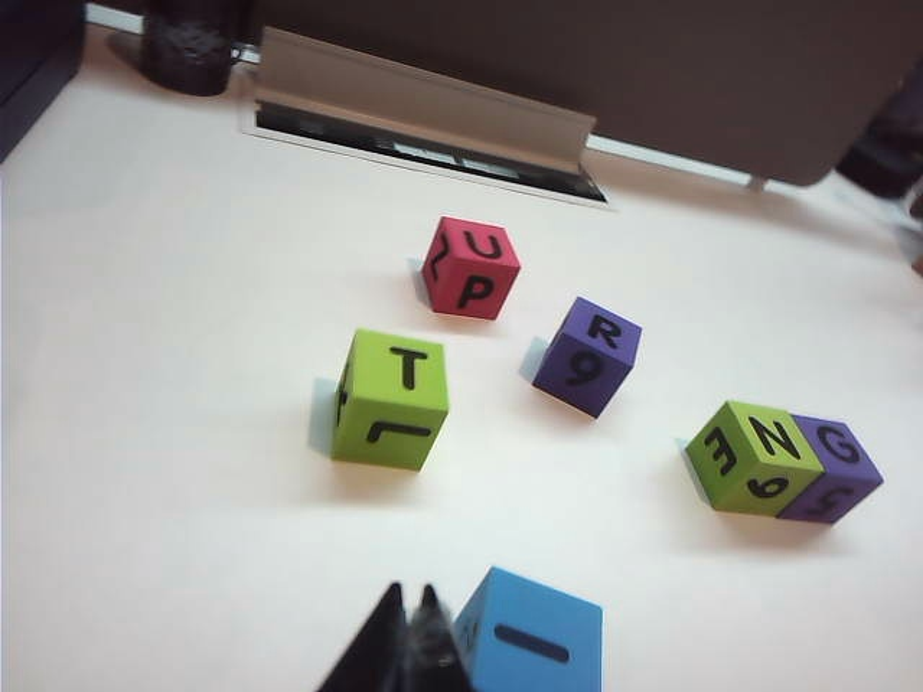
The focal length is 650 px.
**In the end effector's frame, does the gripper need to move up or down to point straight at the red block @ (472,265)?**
down

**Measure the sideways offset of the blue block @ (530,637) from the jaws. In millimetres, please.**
right by 30

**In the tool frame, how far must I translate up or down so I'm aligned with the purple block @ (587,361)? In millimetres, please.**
down by 134

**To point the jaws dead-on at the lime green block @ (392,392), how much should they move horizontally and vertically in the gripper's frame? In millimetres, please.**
left by 33, down by 98

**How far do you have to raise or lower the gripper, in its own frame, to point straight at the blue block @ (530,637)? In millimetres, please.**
down by 143

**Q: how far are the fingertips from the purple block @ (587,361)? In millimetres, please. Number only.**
340

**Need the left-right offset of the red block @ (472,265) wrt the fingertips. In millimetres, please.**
right by 5

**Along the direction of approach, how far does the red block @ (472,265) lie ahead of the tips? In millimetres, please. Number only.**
356

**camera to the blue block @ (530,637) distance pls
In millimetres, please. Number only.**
255

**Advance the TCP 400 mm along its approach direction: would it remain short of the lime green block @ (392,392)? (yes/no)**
no

